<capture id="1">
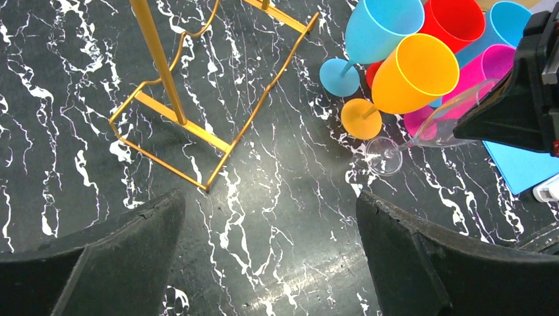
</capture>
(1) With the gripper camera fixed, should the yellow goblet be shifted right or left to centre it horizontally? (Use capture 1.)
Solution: Left.
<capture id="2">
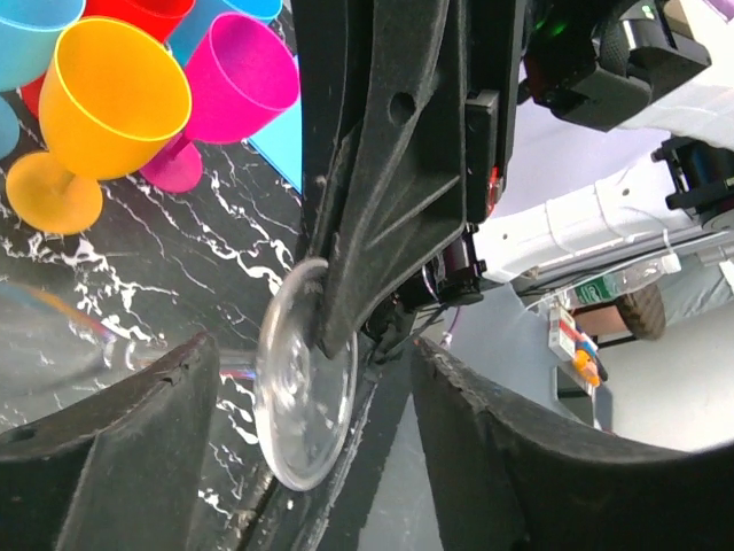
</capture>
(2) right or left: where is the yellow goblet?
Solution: Left.
